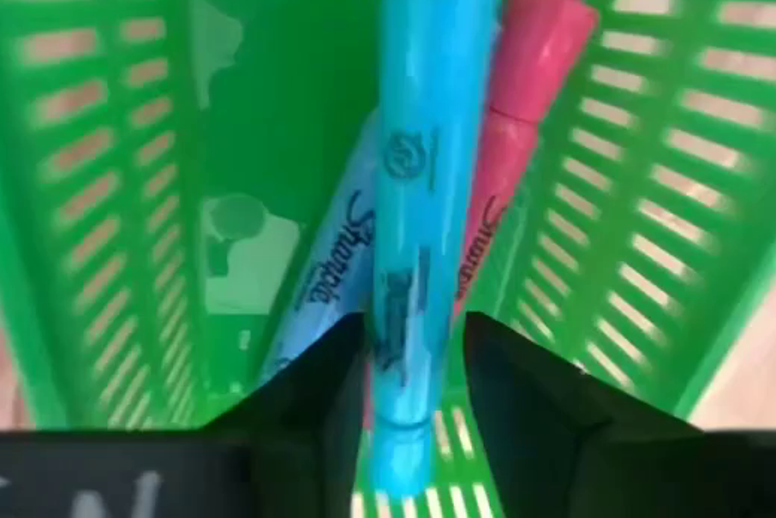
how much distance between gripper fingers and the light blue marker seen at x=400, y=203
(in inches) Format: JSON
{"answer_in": 1.7}
